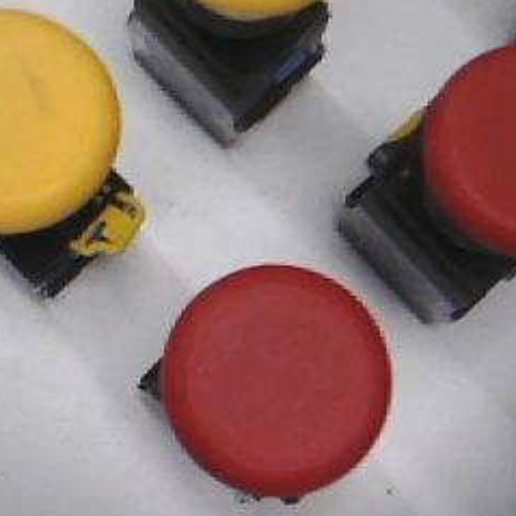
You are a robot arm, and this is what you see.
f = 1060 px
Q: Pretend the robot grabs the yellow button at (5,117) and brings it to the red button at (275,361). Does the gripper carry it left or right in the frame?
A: Right
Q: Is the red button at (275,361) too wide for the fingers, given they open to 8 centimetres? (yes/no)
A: No
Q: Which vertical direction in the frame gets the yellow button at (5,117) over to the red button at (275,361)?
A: Down
